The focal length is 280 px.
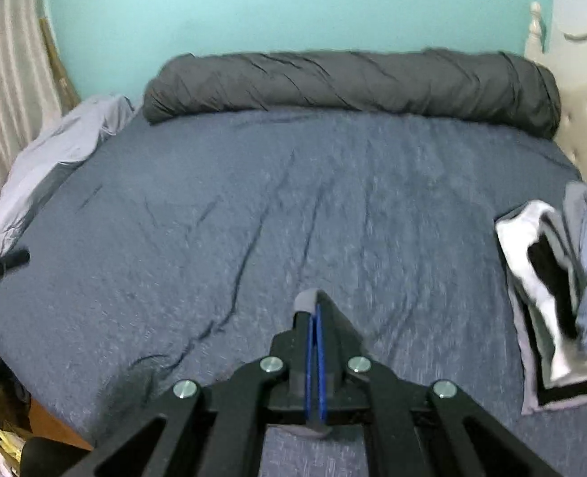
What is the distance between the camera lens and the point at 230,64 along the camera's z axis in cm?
96.5

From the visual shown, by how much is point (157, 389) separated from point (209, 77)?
3.552 ft

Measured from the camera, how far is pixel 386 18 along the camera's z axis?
823 millimetres

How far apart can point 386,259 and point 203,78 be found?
999mm

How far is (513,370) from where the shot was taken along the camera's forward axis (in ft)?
0.942

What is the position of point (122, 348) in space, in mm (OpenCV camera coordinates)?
(-327, 204, 417)

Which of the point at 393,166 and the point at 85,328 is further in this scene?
the point at 393,166

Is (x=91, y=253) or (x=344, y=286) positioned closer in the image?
(x=344, y=286)

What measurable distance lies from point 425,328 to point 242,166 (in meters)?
0.602

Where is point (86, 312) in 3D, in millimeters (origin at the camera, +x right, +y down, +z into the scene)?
(-468, 163, 472)

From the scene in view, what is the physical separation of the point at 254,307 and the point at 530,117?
3.443 feet

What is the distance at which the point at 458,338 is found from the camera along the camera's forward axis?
35.7cm

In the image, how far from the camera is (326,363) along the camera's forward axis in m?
0.085

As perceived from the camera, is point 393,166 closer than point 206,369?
No

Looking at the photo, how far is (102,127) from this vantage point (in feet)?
3.492

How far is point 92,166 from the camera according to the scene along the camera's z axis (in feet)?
3.028

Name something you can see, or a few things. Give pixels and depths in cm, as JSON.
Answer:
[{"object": "dark rolled duvet", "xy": [349, 85], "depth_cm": 85.6}]

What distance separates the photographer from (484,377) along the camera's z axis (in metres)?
0.299
